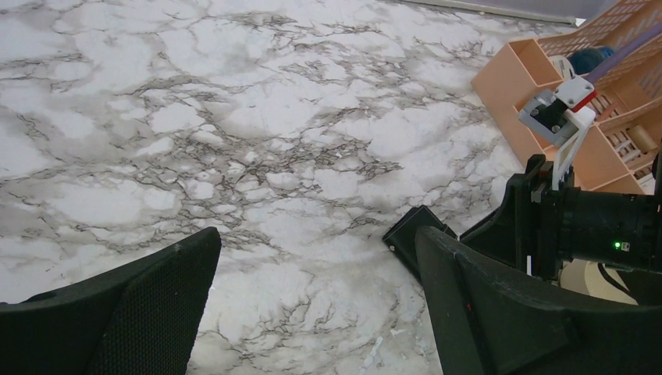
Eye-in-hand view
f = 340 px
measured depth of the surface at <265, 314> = 34.3 centimetres.
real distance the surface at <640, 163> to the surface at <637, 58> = 18.3 centimetres.
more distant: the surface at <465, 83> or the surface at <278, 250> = The surface at <465, 83>.
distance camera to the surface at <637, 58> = 58.7 centimetres.
